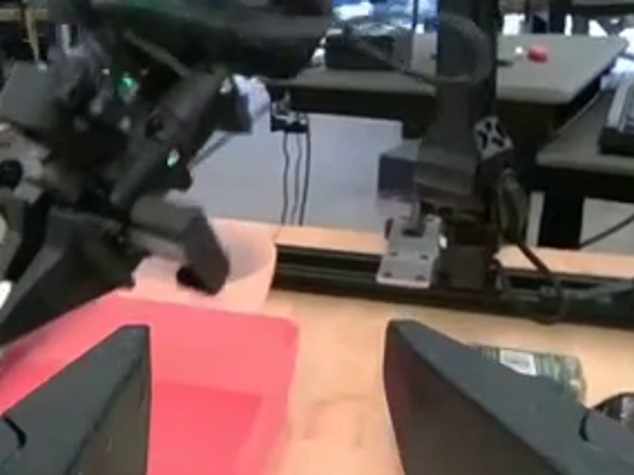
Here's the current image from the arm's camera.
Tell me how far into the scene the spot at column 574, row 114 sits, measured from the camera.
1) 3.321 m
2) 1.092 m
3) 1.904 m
2
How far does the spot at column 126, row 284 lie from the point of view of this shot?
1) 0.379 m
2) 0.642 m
1
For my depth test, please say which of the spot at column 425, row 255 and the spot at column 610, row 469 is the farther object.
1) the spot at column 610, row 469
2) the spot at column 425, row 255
2
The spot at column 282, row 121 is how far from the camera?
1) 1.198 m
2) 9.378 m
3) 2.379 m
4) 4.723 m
1
